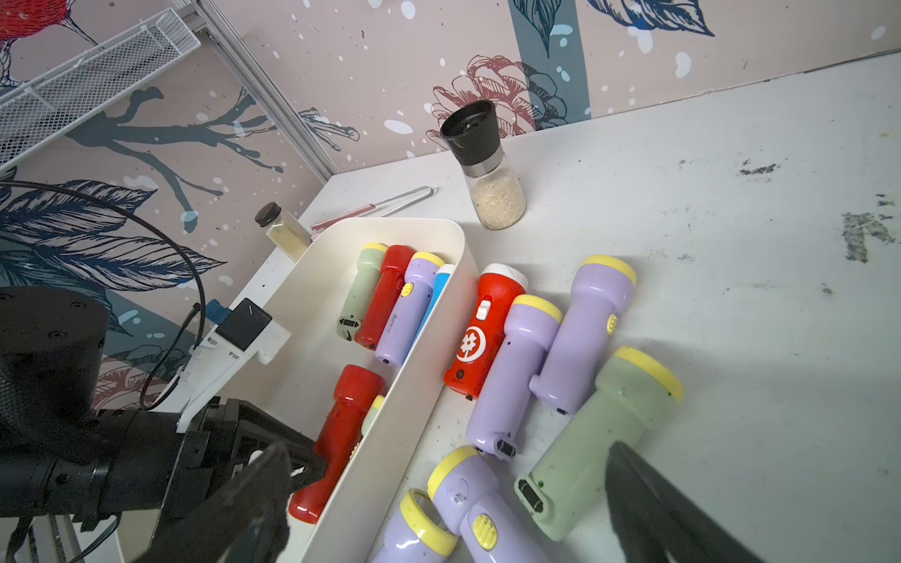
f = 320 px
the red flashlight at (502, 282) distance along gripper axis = 201 mm
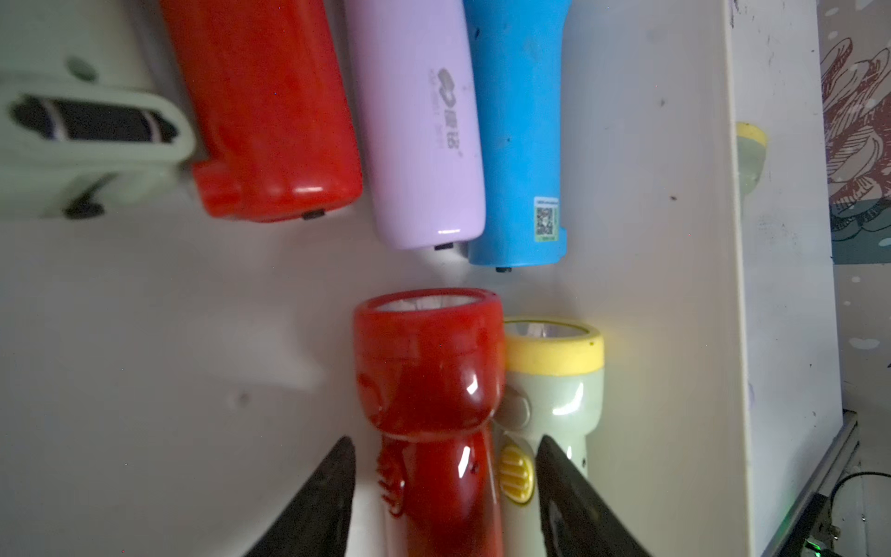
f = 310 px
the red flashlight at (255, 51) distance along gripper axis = 18 mm
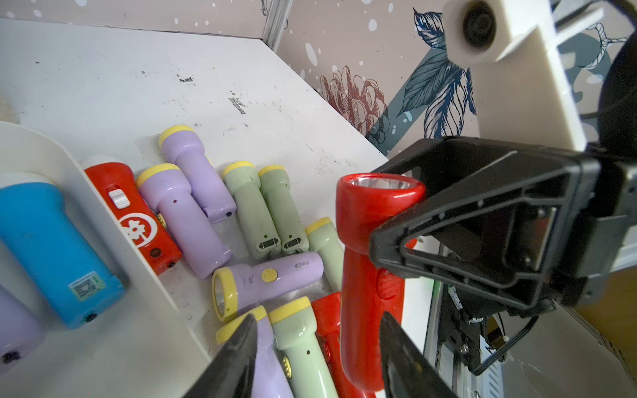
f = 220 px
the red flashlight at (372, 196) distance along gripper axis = 29 mm
